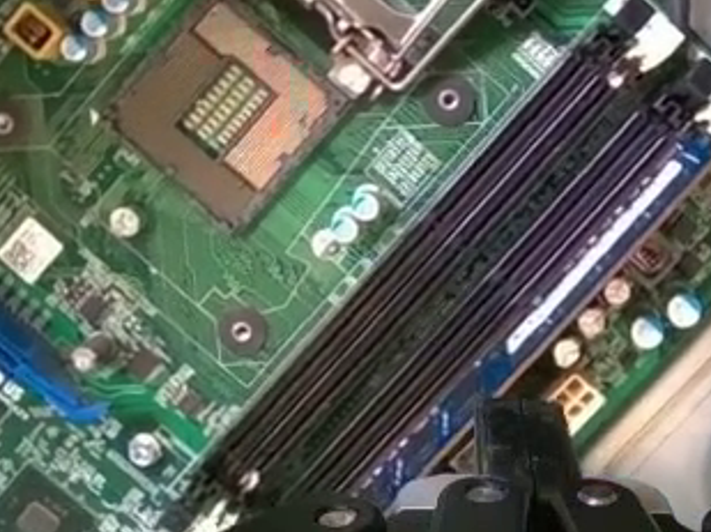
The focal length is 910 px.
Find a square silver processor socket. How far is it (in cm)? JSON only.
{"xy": [238, 81], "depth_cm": 21.3}
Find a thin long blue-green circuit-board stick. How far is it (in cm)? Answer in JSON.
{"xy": [606, 254], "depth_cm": 18.6}
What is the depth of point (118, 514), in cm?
22.5
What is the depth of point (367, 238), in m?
0.22
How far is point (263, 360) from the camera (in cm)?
22.1
